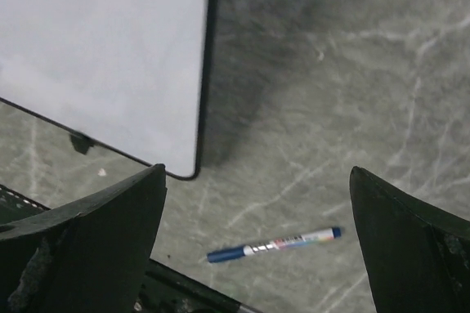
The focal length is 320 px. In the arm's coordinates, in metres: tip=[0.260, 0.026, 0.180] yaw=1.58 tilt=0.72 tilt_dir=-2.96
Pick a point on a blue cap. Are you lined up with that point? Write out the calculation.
Blue cap: pixel (226, 254)
Spot straight below the gripper: (289, 124)
Error right in the picture ≈ -0.065 m
Error up in the picture ≈ -0.141 m
Picture right, in the arm's axes = (cos(yaw), sin(yaw)) = (cos(1.58), sin(1.58)) = (-0.009, 1.000)
Picture up, in the arm's axes = (-sin(yaw), cos(yaw)) = (-1.000, -0.009)
Move = error right × picture right + error up × picture up = -0.065 × (-0.009, 1.000) + (-0.141) × (-1.000, -0.009) = (0.142, -0.064) m
New position = tip + move = (0.260, 0.026) + (0.142, -0.064) = (0.402, -0.038) m
Length of the move = √(0.142² + (-0.064)²) = 0.156 m
Lined up (within 0.02 m)? 0.156 ≥ 0.02, so no
